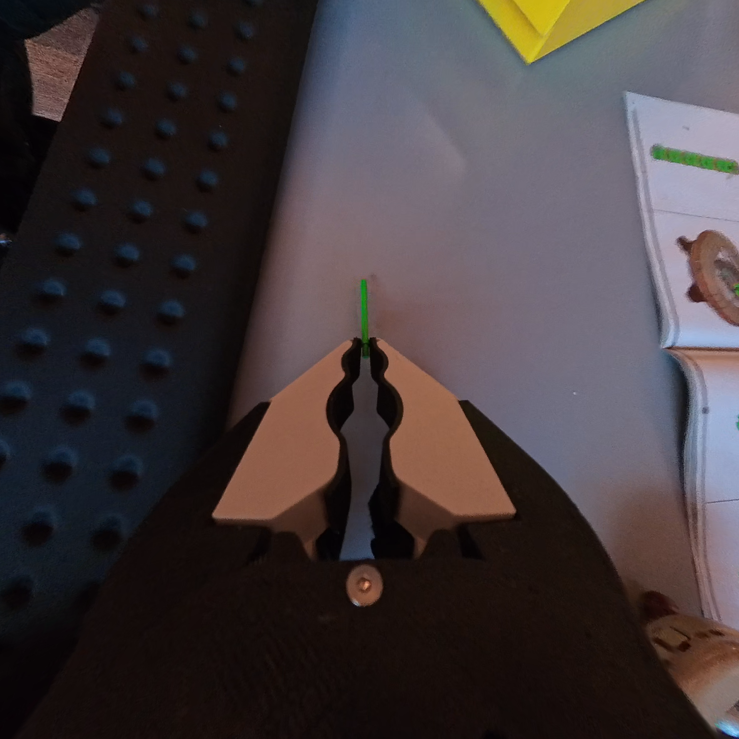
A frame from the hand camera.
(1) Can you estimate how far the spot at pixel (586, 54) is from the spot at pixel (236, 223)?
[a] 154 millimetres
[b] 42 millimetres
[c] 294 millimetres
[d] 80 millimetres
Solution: c
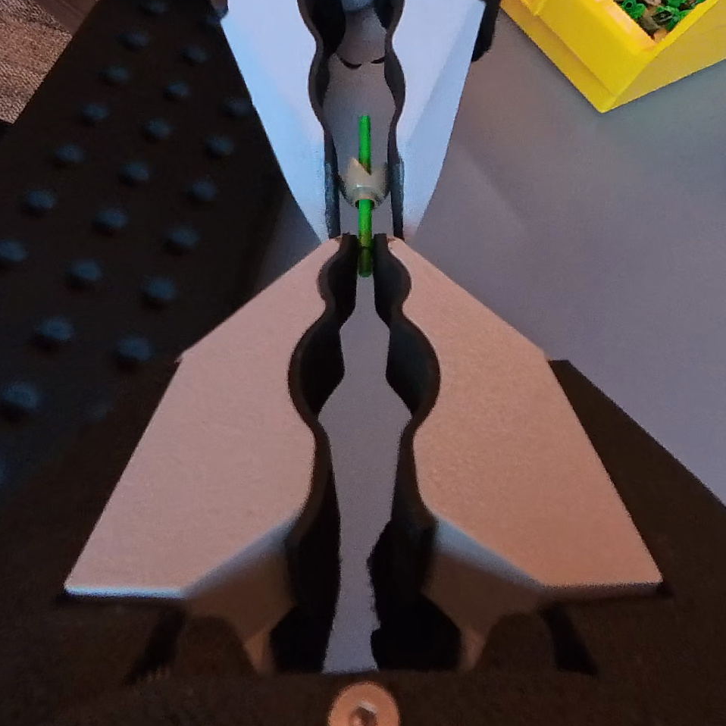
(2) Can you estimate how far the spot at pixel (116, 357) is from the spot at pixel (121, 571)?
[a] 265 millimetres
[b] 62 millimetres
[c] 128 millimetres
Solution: c
